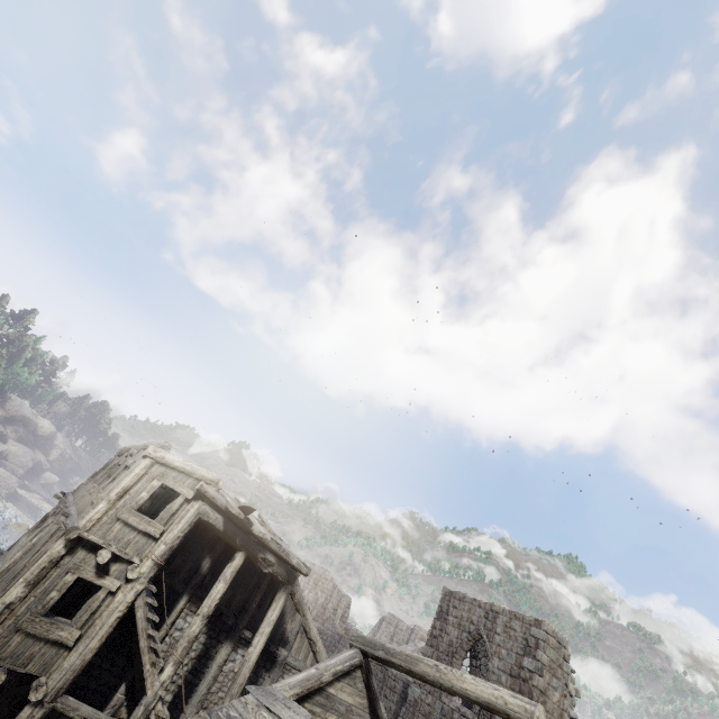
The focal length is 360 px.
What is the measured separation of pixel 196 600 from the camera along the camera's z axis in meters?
12.8

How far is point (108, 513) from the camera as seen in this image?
1020 centimetres

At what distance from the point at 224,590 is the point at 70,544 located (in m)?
4.57

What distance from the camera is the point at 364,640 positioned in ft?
31.6

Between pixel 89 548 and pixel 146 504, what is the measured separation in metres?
6.91

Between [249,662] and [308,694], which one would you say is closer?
[308,694]

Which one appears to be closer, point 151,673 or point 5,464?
point 151,673

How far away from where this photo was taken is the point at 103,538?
32.9 feet

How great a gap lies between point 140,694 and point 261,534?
19.7 feet

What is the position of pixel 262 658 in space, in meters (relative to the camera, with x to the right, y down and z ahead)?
(-3.73, 11.48, 13.78)

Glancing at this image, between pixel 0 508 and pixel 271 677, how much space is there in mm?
53614

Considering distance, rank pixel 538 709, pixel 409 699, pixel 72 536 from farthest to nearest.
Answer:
pixel 409 699
pixel 72 536
pixel 538 709

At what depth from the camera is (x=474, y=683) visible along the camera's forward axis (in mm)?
7383

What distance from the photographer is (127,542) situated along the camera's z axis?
10.4 meters

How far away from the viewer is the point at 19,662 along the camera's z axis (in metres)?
8.52

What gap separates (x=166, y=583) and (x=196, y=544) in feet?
4.56

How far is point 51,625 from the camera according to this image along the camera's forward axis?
8.95 m

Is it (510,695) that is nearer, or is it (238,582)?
(510,695)

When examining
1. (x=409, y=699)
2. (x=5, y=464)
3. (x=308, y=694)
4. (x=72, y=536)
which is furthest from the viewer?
(x=5, y=464)

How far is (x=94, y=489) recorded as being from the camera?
40.7 ft

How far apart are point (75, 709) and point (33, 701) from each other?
958mm

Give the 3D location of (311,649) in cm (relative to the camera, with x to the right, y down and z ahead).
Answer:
(-200, 1216, 1505)

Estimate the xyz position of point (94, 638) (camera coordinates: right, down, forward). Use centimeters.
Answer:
(-682, 720, 927)
